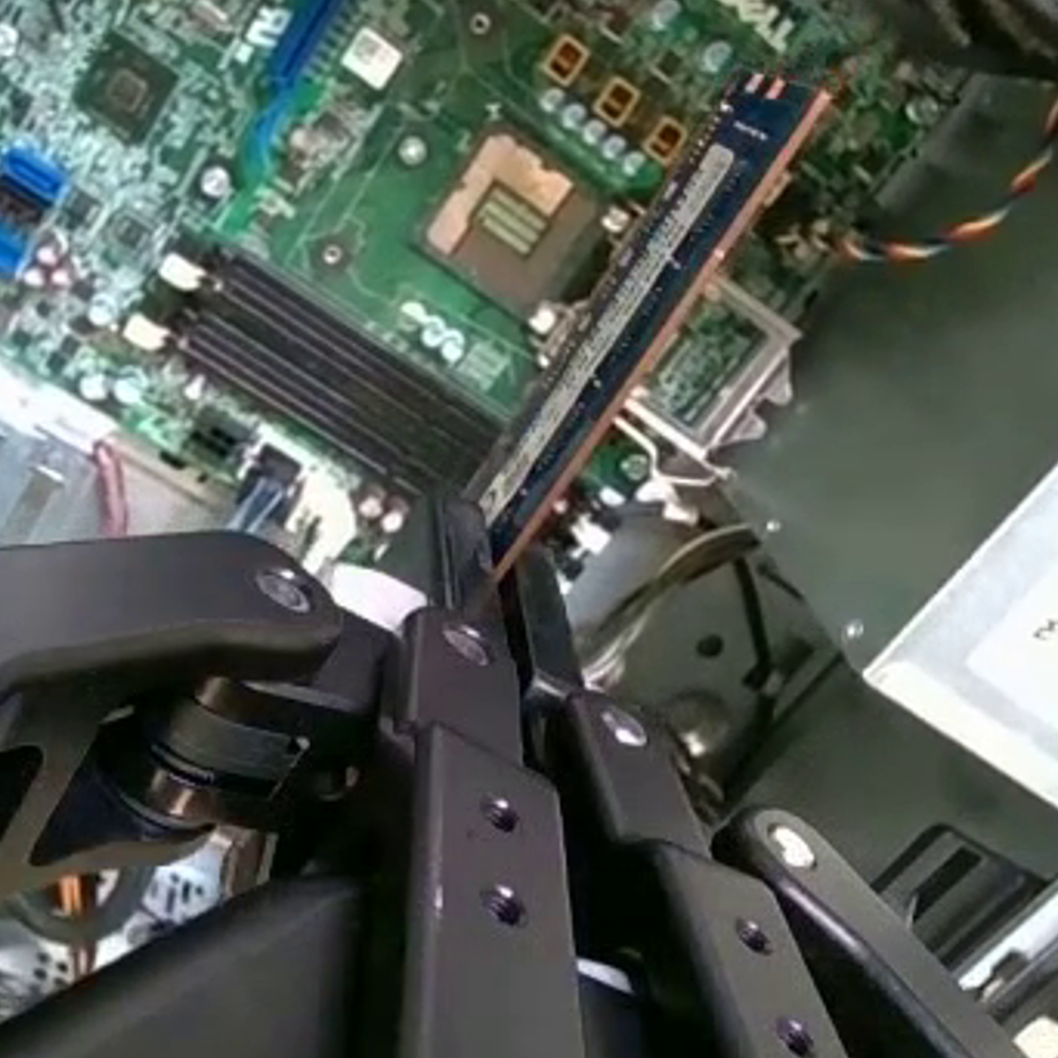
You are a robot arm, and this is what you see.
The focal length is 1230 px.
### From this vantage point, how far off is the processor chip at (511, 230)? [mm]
361 millimeters

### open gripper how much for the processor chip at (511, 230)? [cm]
4.3 centimeters

